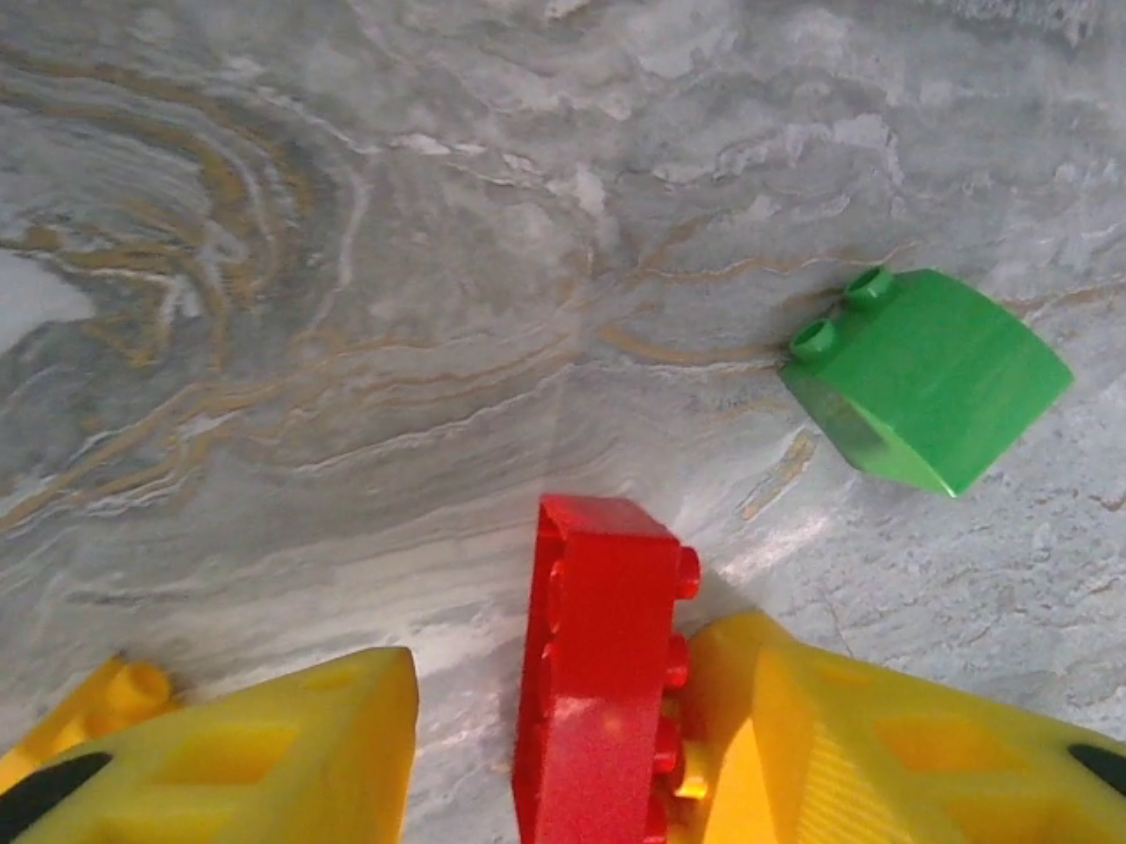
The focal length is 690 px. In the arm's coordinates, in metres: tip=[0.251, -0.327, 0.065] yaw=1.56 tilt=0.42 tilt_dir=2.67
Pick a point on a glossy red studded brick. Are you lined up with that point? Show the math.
Glossy red studded brick: pixel (599, 669)
Going straight down, the gripper lands at: (559, 633)
Gap right in the picture ≈ 0.006 m
Gap up in the picture ≈ -0.006 m
Picture right, in the arm's axes = (cos(yaw), sin(yaw)) = (cos(1.56), sin(1.56)) = (0.011, 1.000)
Picture up, in the arm's axes = (-sin(yaw), cos(yaw)) = (-1.000, 0.011)
Move = gap right × picture right + gap up × picture up = 0.006 × (0.011, 1.000) + (-0.006) × (-1.000, 0.011) = (0.006, 0.006) m
Goal = tip + move = (0.251, -0.327) + (0.006, 0.006) = (0.257, -0.321) m
Distance to move = √(0.006² + 0.006²) = 0.008 m
Lined up (within 0.02 m)? 0.008 < 0.02, so yes
